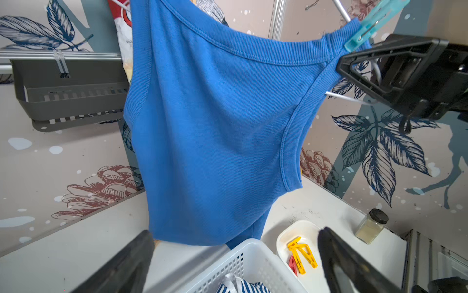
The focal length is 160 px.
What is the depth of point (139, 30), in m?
0.21
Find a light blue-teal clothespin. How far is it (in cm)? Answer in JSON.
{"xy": [377, 18], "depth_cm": 16.6}
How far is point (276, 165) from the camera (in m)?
0.26
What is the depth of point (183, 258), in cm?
43.6
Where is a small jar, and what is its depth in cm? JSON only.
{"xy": [371, 226], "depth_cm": 49.6}
